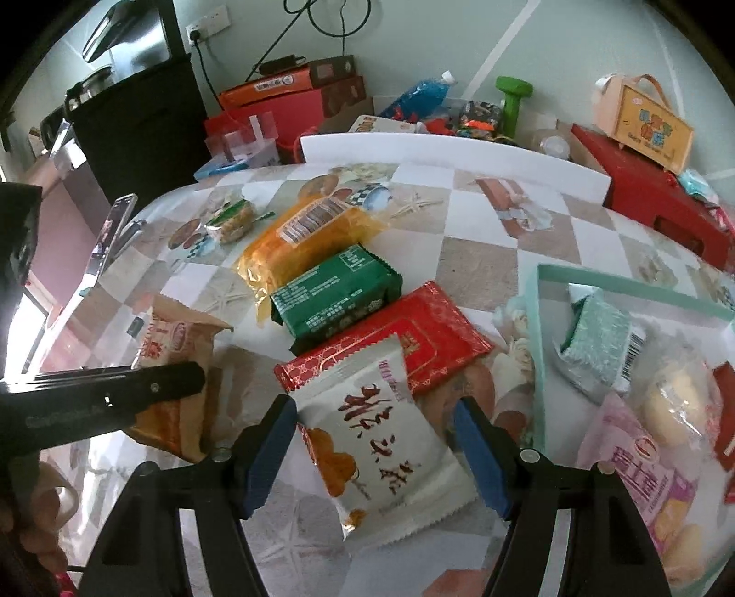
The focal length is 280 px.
Give the pixel coordinates of a teal tray.
(538, 349)
Tell me whether pixel (592, 423) is closer to the camera than pixel (227, 316).
yes
Given pixel (200, 289) and pixel (562, 277), return the one closer to the camera.
pixel (562, 277)
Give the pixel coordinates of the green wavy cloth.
can't see any green wavy cloth
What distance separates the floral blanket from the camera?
no floral blanket visible
Give the pixel coordinates of the white pastry pack.
(381, 441)
